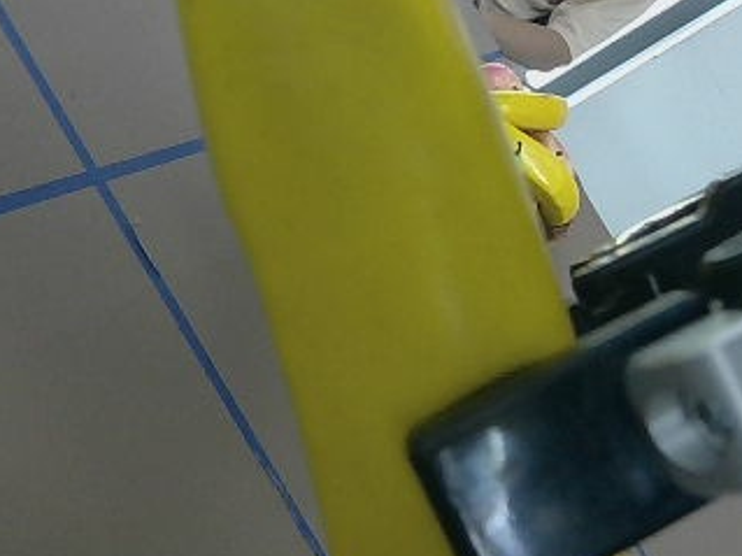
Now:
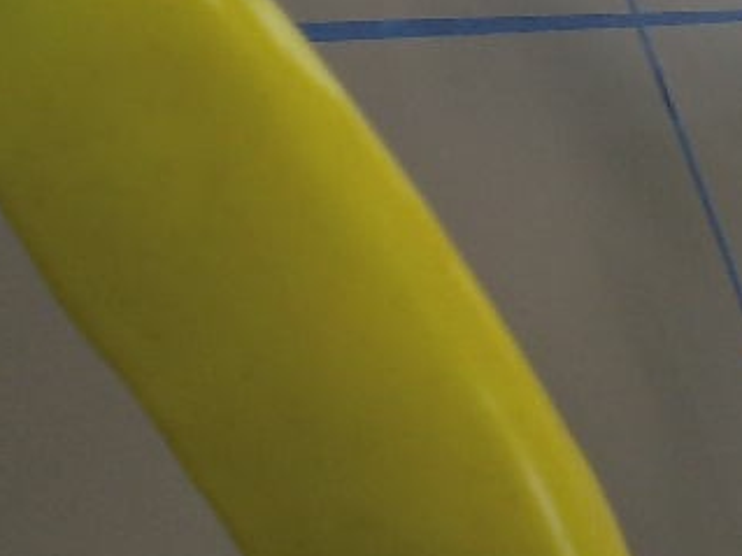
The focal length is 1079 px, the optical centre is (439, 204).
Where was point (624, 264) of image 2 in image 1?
[89, 475]
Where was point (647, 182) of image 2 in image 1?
[122, 363]
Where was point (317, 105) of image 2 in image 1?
moved
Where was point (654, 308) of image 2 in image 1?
[138, 513]
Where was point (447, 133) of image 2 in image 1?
out of view
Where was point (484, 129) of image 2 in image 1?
out of view
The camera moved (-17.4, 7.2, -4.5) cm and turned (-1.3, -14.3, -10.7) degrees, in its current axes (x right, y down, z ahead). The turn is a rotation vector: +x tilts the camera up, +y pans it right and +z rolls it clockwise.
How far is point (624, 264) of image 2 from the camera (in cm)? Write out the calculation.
Same point in image 1: (89, 475)
Lens distortion: small
With the camera's turn undone = (89, 475) rotated by (1.3, 14.3, 10.7) degrees = (330, 395)
Shift in x = 330 - 624 = -294 px
Pixels from centre = 330 - 439 = -109 px
Depth = (focal length * move right - pixels from centre * move ahead) / shift = (1079 * (-17.4) - (-109) * (-4.5)) / (-294) = (-18774.6 - 490.5) / (-294) = -19265.1 / (-294) = 65.5 cm
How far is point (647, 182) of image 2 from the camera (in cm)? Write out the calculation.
Same point in image 1: (122, 363)
Lens distortion: small
With the camera's turn undone = (122, 363) rotated by (1.3, 14.3, 10.7) degrees = (379, 298)
Shift in x = 379 - 647 = -268 px
Pixels from centre = 379 - 439 = -60 px
Depth = (focal length * move right - pixels from centre * move ahead) / shift = (1079 * (-17.4) - (-60) * (-4.5)) / (-268) = (-18774.6 - 270) / (-268) = -19044.6 / (-268) = 71.1 cm
